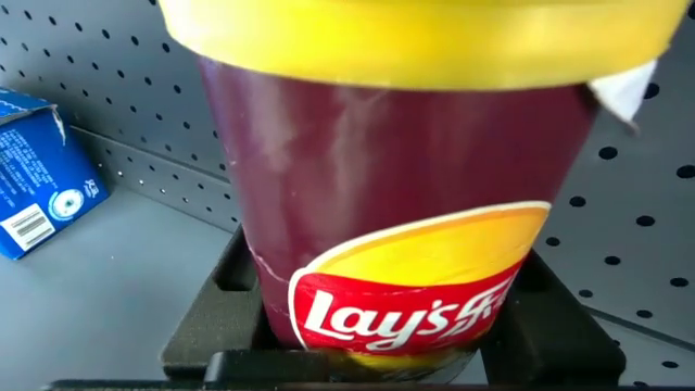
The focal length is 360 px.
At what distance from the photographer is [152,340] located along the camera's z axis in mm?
249

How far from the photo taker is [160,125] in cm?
28.7

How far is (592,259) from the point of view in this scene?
6.60 inches

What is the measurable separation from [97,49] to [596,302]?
367 millimetres

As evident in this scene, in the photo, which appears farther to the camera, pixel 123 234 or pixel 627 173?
pixel 123 234

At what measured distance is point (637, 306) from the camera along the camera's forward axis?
169mm

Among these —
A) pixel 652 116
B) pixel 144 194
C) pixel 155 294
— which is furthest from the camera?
pixel 144 194

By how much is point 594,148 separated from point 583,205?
2.8 centimetres

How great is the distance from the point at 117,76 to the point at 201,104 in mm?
85

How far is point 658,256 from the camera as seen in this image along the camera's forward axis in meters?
0.152

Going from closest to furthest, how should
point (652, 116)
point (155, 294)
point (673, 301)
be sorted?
point (652, 116)
point (673, 301)
point (155, 294)

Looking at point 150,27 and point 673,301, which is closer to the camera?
point 673,301

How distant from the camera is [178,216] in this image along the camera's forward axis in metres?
0.353

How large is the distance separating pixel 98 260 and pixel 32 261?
5.7 cm

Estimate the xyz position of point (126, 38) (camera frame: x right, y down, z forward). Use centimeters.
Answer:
(-15.2, -10.8, 24.4)

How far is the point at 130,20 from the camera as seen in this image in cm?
23.2

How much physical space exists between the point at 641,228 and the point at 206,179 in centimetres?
28.9

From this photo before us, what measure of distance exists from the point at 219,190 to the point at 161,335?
0.117 meters

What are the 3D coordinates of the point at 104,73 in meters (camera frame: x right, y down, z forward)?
(-0.192, -0.096, 0.280)

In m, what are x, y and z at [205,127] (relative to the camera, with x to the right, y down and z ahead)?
(-0.104, -0.049, 0.262)

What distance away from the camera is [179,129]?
27.9 cm

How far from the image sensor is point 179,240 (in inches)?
13.00

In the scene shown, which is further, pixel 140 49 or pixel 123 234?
pixel 123 234
